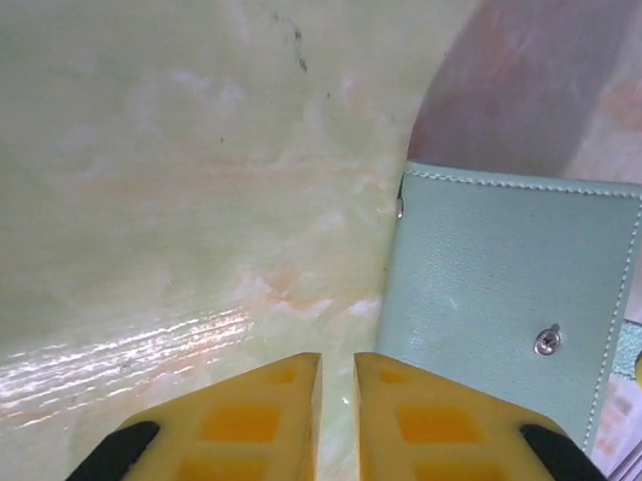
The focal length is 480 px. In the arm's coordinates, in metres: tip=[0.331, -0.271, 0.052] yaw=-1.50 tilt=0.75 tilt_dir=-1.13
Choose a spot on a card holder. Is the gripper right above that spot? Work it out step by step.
Card holder: pixel (513, 265)
Going straight down, the gripper lands at: (241, 283)
Offset right in the image ≈ 0.073 m
Offset up in the image ≈ -0.003 m
Image right, in the arm's axes = (cos(yaw), sin(yaw)) = (cos(-1.50), sin(-1.50)) = (0.071, -0.997)
Image up, in the arm's axes = (-sin(yaw), cos(yaw)) = (0.997, 0.071)
Move = offset right · image right + offset up · image up = 0.073 · (0.071, -0.997) + (-0.003) · (0.997, 0.071) = (0.002, -0.073) m
Target = tip + move = (0.331, -0.271) + (0.002, -0.073) = (0.333, -0.344) m
Length of the move = √(0.002² + (-0.073)²) = 0.073 m
Lined up (within 0.02 m)? 0.073 ≥ 0.02, so no
